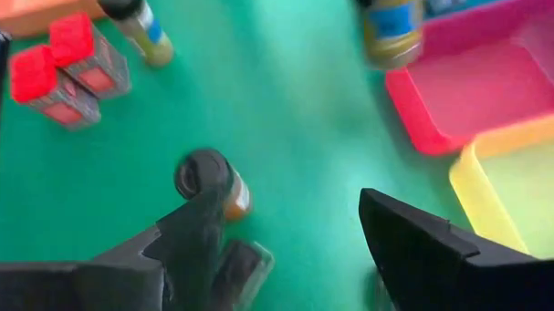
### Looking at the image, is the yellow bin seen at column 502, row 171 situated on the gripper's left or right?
right

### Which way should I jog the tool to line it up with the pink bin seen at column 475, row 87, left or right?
right

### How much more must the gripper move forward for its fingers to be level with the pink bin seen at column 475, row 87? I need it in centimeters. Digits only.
24.3

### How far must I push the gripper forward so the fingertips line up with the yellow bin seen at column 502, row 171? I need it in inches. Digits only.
6.9

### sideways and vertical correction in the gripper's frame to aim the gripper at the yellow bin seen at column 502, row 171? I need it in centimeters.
22.8 right, 6.9 down

